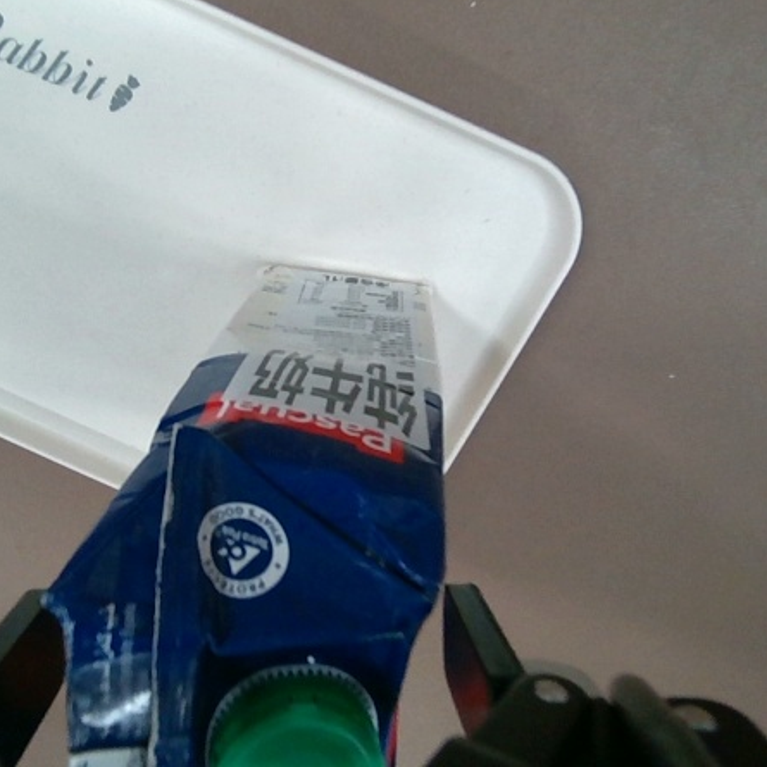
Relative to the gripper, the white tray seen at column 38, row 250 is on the left.
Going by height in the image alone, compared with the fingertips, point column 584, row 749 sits lower.
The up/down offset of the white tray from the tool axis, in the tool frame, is 91 millimetres up.
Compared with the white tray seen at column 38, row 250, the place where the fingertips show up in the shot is lower.
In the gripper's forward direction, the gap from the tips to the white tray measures 150 millimetres.
